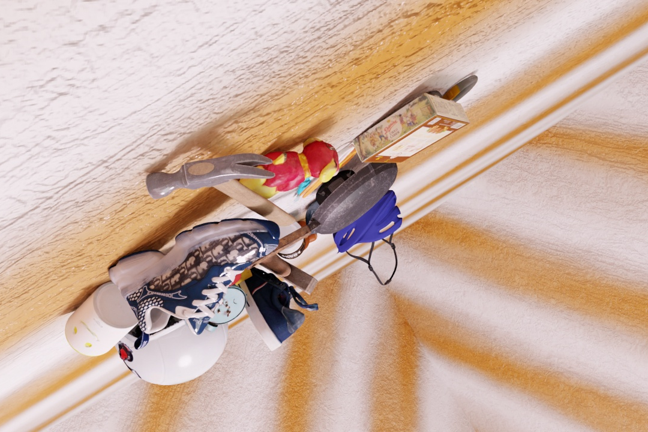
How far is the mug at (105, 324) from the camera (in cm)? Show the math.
Opposite edges: (73, 349), (124, 298)
Real size across the view: about 11.2 cm
Size in the image = sqrt((124 - 73)^2 + (349 - 298)^2) = 72 px
Focal length: about 550 px
Depth = focal length * real size / size in the image = 550 * 11.2 / 72 = 85.6 cm
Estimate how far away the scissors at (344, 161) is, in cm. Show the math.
Opposite edges: (352, 144), (303, 198)
Real size across the view: about 11.8 cm
Size in the image = sqrt((352 - 303)^2 + (198 - 144)^2) = 73 px
Depth = focal length * real size / size in the image = 550 * 11.8 / 73 = 88.9 cm
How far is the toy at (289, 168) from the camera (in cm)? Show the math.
Opposite edges: (241, 184), (336, 151)
Real size across the view: about 13.3 cm
Size in the image = sqrt((336 - 241)^2 + (184 - 151)^2) = 101 px
Depth = focal length * real size / size in the image = 550 * 13.3 / 101 = 72.4 cm
